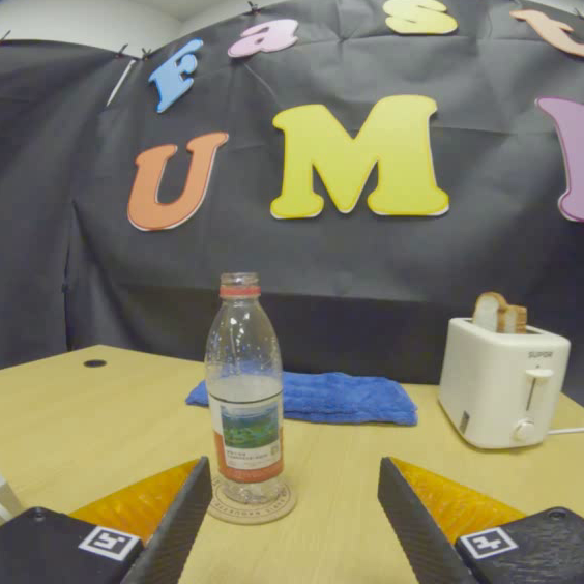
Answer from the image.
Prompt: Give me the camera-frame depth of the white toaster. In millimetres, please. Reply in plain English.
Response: Its depth is about 311 millimetres.

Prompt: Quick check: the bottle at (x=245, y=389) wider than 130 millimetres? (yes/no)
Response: No.

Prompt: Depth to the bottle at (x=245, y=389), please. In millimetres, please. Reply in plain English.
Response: Its depth is about 238 millimetres.

